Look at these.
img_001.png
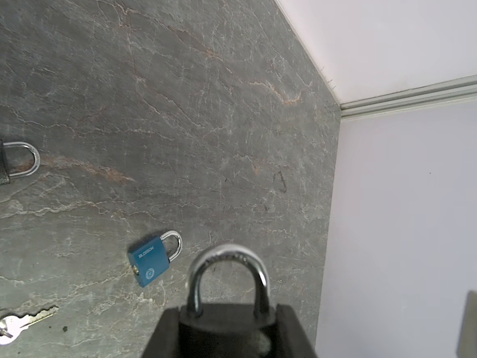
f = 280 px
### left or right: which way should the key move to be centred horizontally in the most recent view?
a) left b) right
b

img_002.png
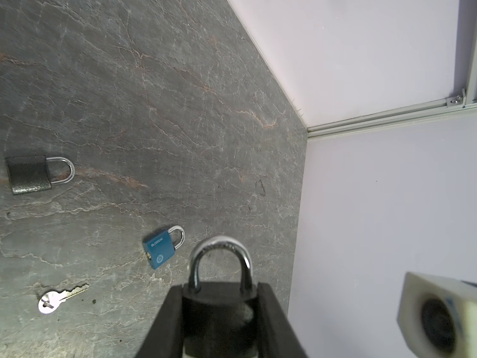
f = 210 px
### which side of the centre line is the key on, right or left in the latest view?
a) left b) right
a

